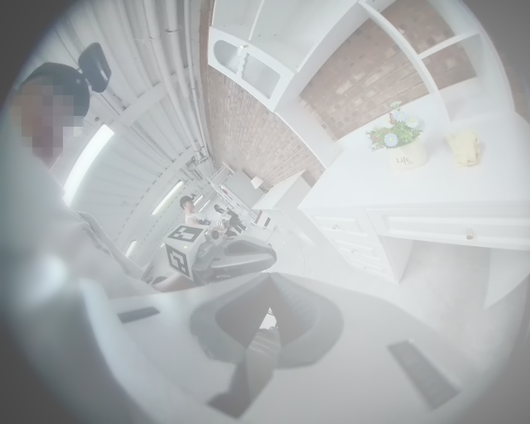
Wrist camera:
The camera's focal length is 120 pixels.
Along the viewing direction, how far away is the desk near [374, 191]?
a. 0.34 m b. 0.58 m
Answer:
a
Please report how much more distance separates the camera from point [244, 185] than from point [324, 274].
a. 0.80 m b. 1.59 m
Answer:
b
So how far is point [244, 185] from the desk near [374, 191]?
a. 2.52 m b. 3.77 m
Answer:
a
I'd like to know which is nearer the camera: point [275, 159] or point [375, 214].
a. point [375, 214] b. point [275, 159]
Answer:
a
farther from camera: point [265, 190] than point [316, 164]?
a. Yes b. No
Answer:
a
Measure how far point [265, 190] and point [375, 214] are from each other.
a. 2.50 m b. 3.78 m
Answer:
a
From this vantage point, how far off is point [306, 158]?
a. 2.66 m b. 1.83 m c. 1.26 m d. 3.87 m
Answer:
c
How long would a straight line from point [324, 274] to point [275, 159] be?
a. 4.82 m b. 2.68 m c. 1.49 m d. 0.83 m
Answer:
c
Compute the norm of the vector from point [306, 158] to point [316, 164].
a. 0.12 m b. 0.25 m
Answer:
a
